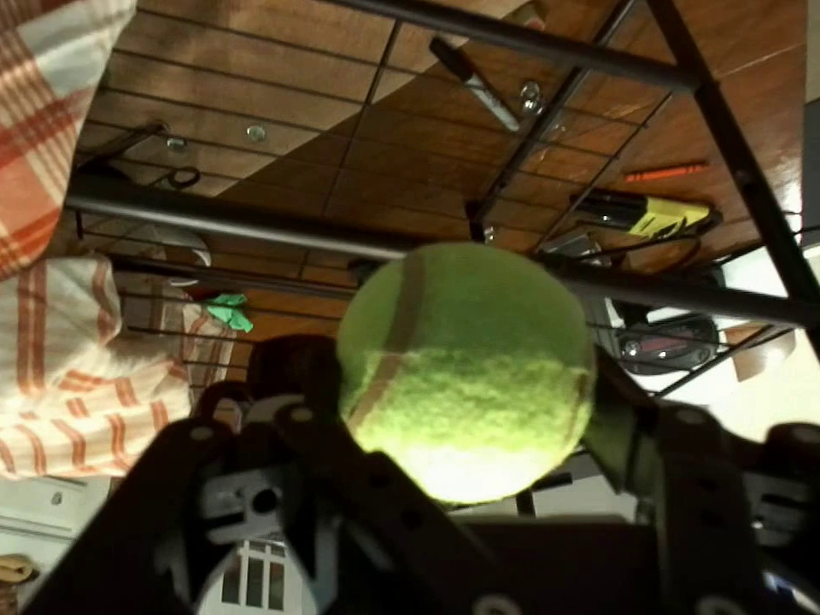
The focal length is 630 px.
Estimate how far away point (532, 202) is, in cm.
69.3
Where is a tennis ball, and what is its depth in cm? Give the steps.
Pixel: (463, 338)
Endpoints: (359, 290), (574, 445)
Apparent span = √((574 − 359)² + (445 − 290)²) = 265 px
Physical span ≈ 5.9 cm
Distance = focal length × physical span / apparent span = 630 × 5.9 / 265 = 14.0 cm
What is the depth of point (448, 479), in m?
0.136
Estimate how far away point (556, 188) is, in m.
0.675
